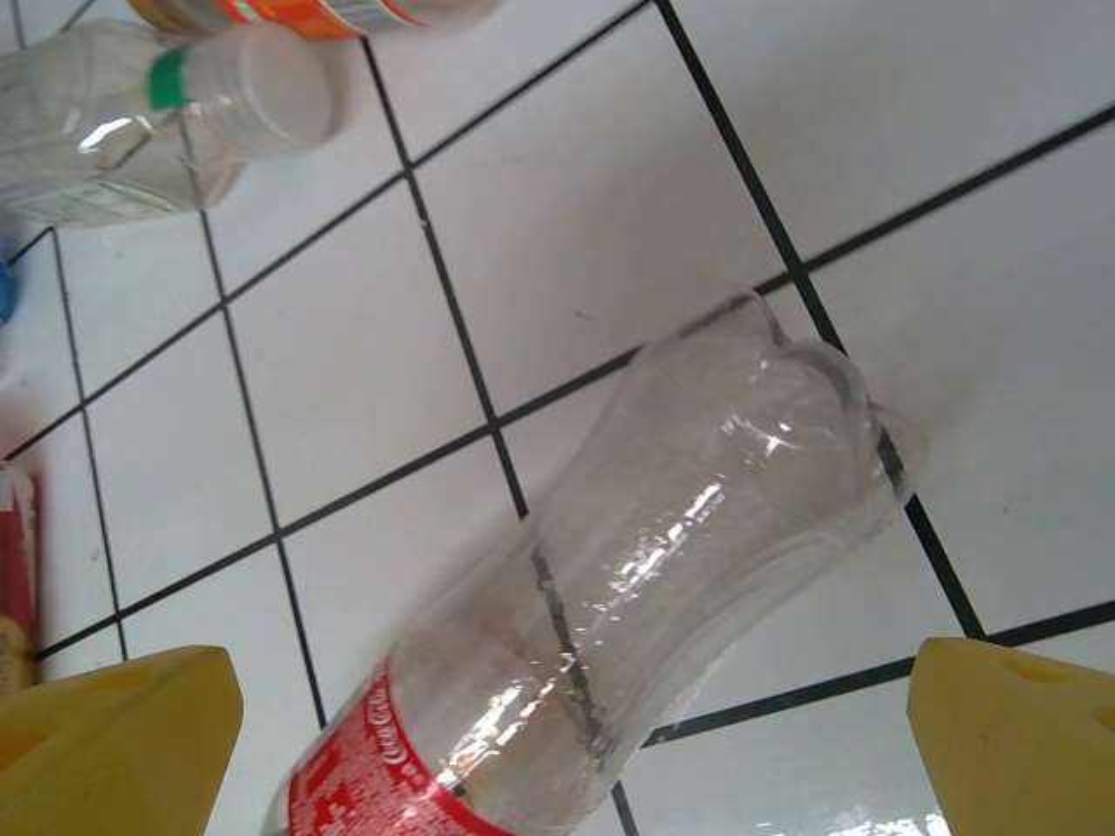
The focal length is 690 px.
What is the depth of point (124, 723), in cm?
7.1
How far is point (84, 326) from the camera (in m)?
0.321
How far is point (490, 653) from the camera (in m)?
0.151
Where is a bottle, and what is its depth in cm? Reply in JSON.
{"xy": [129, 122], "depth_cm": 23.9}
